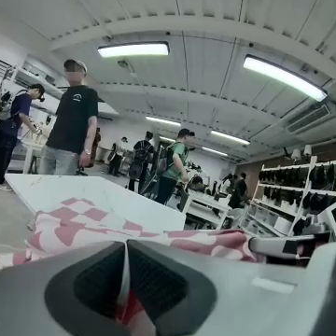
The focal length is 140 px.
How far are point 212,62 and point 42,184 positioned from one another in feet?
9.460

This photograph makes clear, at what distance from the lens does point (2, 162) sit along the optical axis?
101.4cm

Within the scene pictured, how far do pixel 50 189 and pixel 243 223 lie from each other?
4.647 m

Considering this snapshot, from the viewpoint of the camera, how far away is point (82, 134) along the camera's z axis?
40.20 inches

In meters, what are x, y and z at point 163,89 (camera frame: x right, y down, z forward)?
(-0.027, -2.005, 3.435)

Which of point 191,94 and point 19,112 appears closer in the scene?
point 19,112

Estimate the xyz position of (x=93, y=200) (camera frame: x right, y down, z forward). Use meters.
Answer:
(-0.304, 0.137, 0.519)

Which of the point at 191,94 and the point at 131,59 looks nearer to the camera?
the point at 131,59

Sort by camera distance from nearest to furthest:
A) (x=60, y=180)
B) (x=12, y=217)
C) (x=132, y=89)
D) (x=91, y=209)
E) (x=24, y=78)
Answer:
(x=91, y=209), (x=60, y=180), (x=12, y=217), (x=24, y=78), (x=132, y=89)

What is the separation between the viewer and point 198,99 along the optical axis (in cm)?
342.4

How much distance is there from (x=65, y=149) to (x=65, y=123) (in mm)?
230

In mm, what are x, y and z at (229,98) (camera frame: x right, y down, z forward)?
(1467, -1572, 3140)

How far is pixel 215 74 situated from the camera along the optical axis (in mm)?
2459

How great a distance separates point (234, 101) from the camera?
3172 millimetres

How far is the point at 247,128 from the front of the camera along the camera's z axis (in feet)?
14.227

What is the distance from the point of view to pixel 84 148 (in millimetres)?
1027

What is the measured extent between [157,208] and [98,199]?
1.130ft

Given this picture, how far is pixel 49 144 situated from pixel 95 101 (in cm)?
57.1

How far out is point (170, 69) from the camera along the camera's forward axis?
2631 mm

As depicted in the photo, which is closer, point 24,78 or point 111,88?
point 24,78

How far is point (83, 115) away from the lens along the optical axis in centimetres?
100.3

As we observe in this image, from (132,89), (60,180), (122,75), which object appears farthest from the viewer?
(132,89)

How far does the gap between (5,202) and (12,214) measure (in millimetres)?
286
